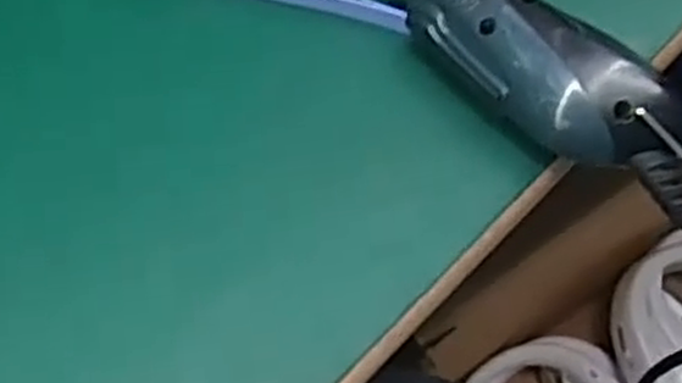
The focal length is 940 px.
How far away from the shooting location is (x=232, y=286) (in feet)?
1.147

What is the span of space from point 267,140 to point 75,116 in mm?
72

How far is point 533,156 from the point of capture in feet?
1.056

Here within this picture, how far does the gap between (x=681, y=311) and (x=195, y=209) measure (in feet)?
2.750

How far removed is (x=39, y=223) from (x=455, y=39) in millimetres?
163

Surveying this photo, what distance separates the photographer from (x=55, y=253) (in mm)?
343

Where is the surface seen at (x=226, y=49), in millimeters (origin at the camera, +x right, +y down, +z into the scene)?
(-44, -54, 358)

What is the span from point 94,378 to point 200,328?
4.1 cm

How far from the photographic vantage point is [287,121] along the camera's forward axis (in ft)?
1.161

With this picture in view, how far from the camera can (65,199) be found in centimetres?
34.5

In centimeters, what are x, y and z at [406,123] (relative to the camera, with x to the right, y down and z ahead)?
(2.4, -2.5, 34.2)

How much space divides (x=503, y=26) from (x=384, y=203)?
7.8 cm

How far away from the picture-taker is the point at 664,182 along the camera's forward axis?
0.298 meters

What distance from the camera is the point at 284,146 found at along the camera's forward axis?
1.158 feet

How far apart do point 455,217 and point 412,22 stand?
71mm

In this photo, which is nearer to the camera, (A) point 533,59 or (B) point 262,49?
(A) point 533,59

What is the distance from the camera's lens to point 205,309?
0.348 m

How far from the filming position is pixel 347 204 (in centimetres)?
34.8

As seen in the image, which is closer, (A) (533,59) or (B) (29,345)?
(A) (533,59)

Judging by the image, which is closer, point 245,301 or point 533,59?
point 533,59

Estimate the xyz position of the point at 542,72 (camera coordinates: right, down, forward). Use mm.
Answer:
(65, -38, 302)
